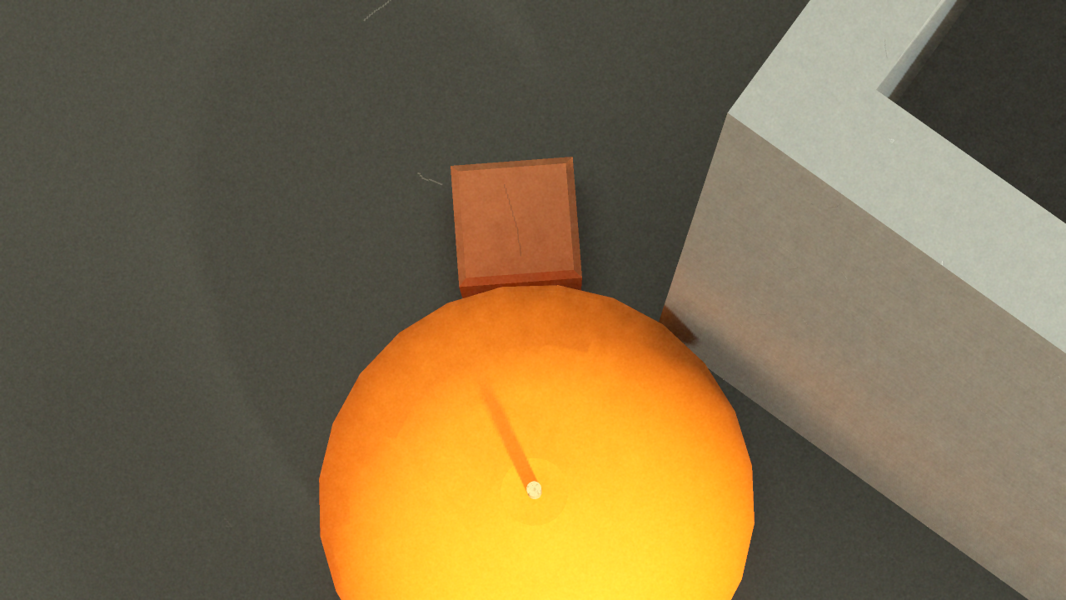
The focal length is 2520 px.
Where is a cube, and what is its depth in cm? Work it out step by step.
Pixel: (516, 225)
Edges: (456, 232), (577, 223)
Size in pixels = √((577 - 456)² + (232 - 223)²) = 121 px
True size ≈ 2.4 cm
Distance = focal length × true size / size in pixels = 2520 × 2.4 / 121 = 50.0 cm
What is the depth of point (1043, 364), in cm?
30.4
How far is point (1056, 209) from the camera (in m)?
0.512
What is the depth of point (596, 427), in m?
0.437
